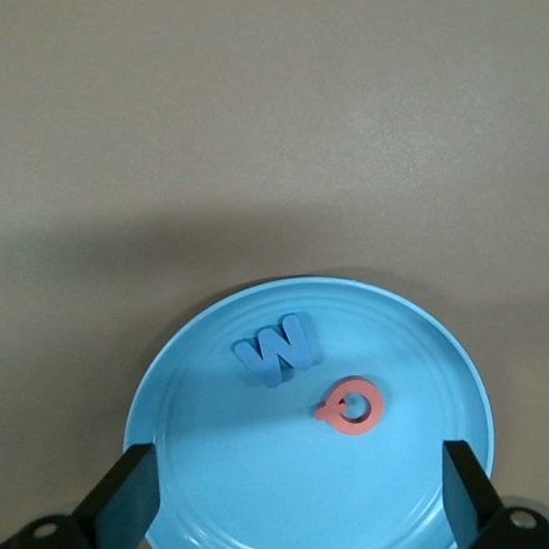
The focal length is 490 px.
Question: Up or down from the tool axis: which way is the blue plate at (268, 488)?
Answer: It's down in the gripper's frame.

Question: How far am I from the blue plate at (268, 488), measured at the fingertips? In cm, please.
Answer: Estimated at 13.4 cm.

